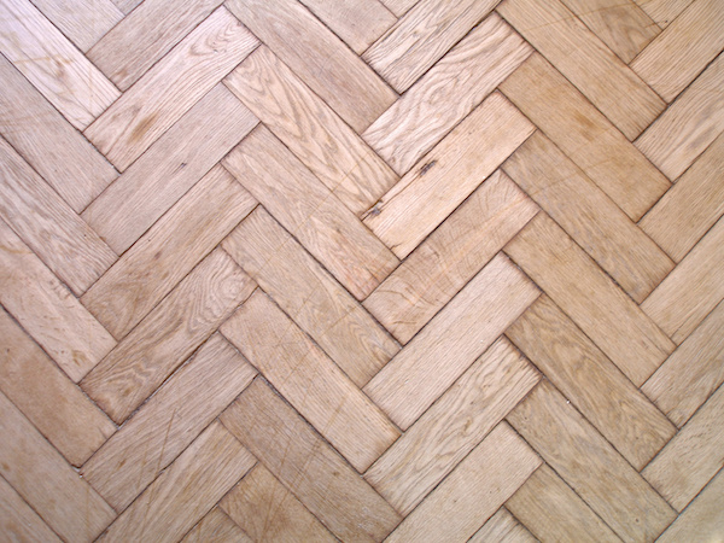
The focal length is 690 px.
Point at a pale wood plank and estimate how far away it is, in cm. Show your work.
Position in the image: (310, 296)
Endpoints: (239, 225), (380, 368)
Size in the image = sqrt((380 - 239)**2 + (368 - 225)**2) = 201 px
Actual size ~ 24.1 cm
Distance from the camera = focal length * actual size / size in the image = 690 * 24.1 / 201 = 82.7 cm
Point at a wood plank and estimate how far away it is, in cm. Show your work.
Position in the image: (310, 380)
Endpoints: (240, 308), (380, 453)
Size in the image = sqrt((380 - 240)**2 + (453 - 308)**2) = 202 px
Actual size ~ 23.9 cm
Distance from the camera = focal length * actual size / size in the image = 690 * 23.9 / 202 = 81.6 cm
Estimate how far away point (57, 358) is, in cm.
81.9
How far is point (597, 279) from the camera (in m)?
0.83
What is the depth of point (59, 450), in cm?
81.0
